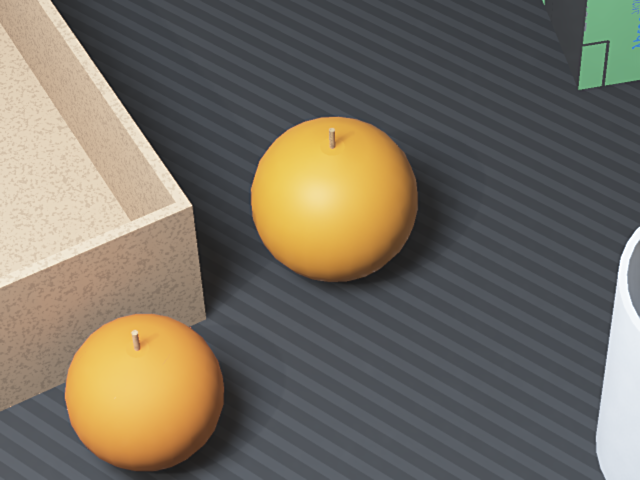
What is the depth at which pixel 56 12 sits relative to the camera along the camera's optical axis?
0.864 meters

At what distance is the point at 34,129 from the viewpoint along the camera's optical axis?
917mm

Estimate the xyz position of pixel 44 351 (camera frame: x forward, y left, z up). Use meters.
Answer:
(0.803, 0.114, -0.046)

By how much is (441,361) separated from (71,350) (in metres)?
0.157

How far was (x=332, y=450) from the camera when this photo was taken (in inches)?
31.40

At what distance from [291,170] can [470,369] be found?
0.373ft

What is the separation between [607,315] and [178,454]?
20.1 cm

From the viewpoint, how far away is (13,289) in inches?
30.19

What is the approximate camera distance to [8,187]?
89.4 cm

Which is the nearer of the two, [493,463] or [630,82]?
[493,463]

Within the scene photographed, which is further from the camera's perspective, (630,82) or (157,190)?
(630,82)

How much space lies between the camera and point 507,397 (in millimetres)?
812

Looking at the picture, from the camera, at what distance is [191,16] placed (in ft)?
3.179

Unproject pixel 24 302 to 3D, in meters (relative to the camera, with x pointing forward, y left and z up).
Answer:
(0.775, 0.118, -0.025)

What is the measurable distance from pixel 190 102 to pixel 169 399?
0.218m

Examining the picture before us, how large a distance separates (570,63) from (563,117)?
3.2cm

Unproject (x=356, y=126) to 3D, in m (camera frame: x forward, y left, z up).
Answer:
(0.829, -0.016, 0.049)

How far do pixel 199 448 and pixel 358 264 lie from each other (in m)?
0.107

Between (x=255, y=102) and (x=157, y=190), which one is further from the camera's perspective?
(x=255, y=102)

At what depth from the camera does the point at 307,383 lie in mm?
820

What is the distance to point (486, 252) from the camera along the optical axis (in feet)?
2.834
